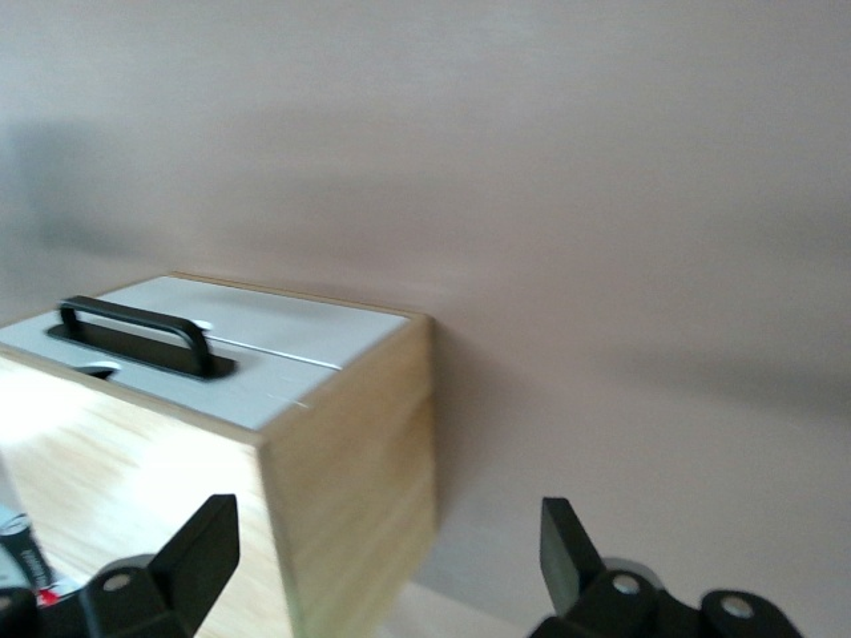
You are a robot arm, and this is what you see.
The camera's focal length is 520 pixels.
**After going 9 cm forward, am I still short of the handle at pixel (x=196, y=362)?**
yes

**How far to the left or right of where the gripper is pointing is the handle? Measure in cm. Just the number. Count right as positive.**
-14.5

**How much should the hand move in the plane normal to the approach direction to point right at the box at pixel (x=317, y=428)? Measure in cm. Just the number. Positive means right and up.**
(-5.8, -2.6)

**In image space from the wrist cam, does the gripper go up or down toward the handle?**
up

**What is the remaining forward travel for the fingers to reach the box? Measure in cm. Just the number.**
15.9

